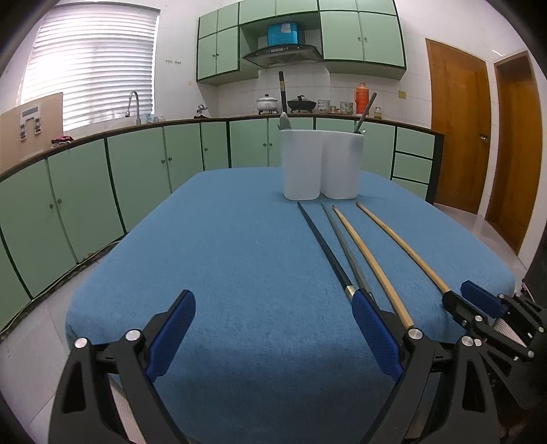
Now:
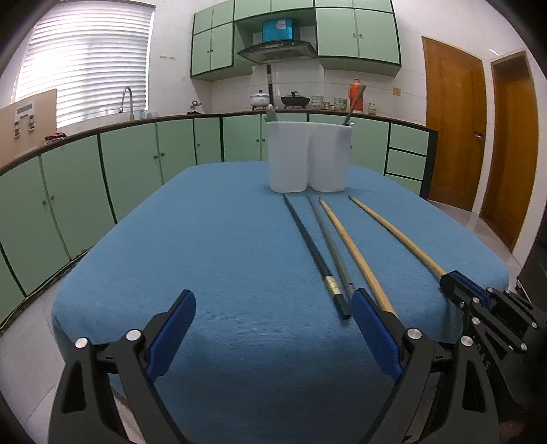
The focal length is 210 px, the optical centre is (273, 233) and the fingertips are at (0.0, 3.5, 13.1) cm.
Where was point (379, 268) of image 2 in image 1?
[395, 278]
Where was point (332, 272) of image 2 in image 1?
[352, 282]
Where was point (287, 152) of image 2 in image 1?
[301, 161]
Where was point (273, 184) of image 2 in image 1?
[287, 192]
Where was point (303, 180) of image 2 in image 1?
[316, 188]
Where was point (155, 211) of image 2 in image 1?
[169, 220]
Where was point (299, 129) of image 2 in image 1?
[313, 137]
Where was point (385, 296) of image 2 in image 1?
[402, 305]
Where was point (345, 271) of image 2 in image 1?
[363, 280]
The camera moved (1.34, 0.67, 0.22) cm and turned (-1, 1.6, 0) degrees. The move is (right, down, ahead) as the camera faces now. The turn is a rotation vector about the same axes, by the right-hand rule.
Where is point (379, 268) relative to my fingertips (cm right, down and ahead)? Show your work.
In image 1: (395, 278)
Lens distortion: too large to triangulate
Depth by eye ≈ 17.8 cm
Right of the camera ≈ 9.9 cm
Down from the camera ≈ 3.3 cm
Offset = (right, down, depth) - fingertips = (9.9, 3.3, 17.8) - (0.0, 3.5, 13.1) = (9.9, -0.2, 4.7) cm
Is that point where the fingertips would close? no
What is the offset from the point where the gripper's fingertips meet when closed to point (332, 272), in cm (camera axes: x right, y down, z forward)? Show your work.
In image 1: (352, 282)
Lens distortion: too large to triangulate
Depth by eye ≈ 17.5 cm
Right of the camera ≈ 5.1 cm
Down from the camera ≈ 3.4 cm
Offset = (right, down, depth) - fingertips = (5.1, 3.4, 17.5) - (0.0, 3.5, 13.1) = (5.1, -0.1, 4.4) cm
Is that point where the fingertips would close? no
